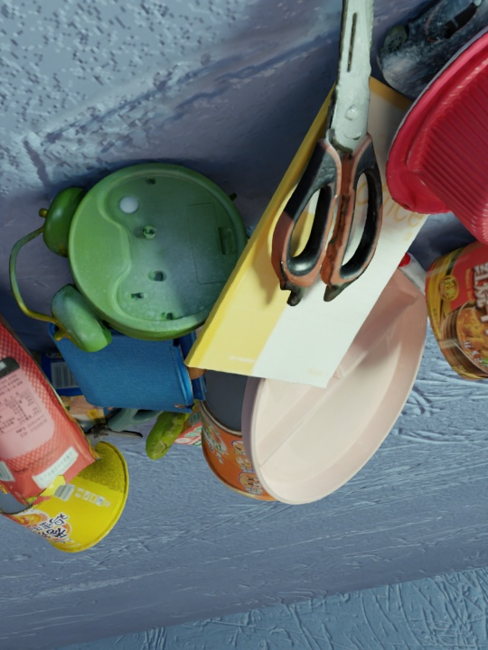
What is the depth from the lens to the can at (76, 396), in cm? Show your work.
Opposite edges: (33, 351), (103, 422)
Real span across the view: about 9.7 cm
Apparent span = sqrt((103 - 33)^2 + (422 - 351)^2) = 100 px
Focal length: about 830 px
Depth = focal length * real span / apparent span = 830 * 9.7 / 100 = 80.5 cm
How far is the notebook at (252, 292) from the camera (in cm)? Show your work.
Opposite edges: (407, 102), (256, 377)
Real span across the view: about 20.6 cm
Apparent span = sqrt((407 - 256)^2 + (377 - 102)^2) = 314 px
Depth = focal length * real span / apparent span = 830 * 20.6 / 314 = 54.5 cm
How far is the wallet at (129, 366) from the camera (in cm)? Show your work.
Opposite edges: (55, 342), (191, 346)
Real span across the view: about 10.5 cm
Apparent span = sqrt((191 - 55)^2 + (346 - 342)^2) = 136 px
Depth = focal length * real span / apparent span = 830 * 10.5 / 136 = 64.1 cm
